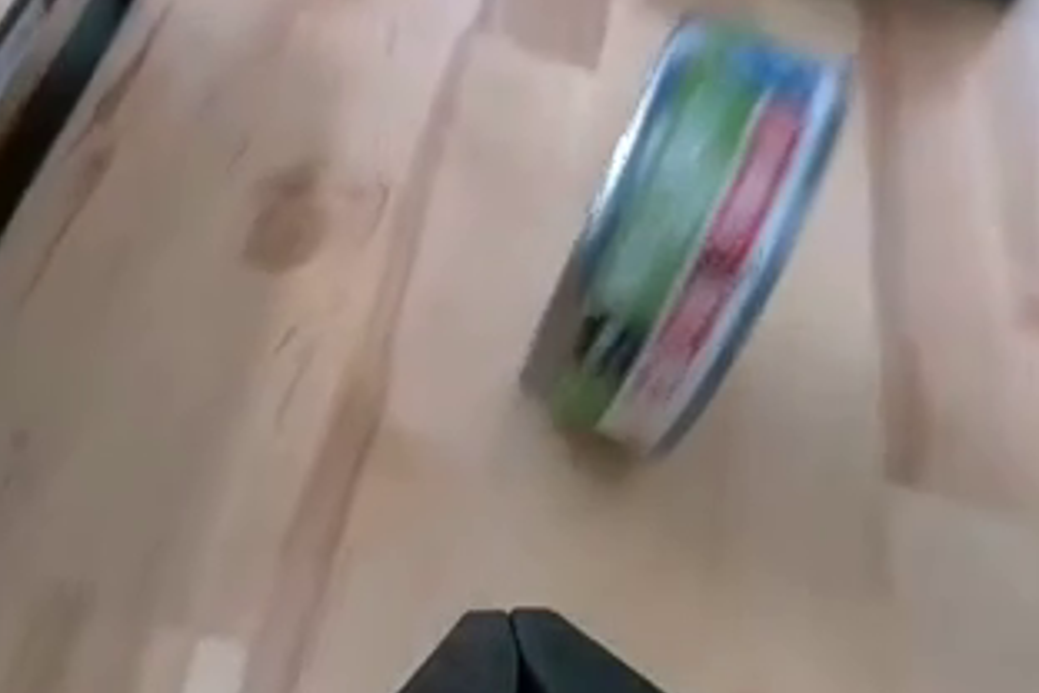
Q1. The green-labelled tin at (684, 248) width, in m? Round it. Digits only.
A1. 0.03

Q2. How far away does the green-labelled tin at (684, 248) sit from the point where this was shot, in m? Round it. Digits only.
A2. 0.19

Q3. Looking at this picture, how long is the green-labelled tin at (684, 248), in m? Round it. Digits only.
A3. 0.08

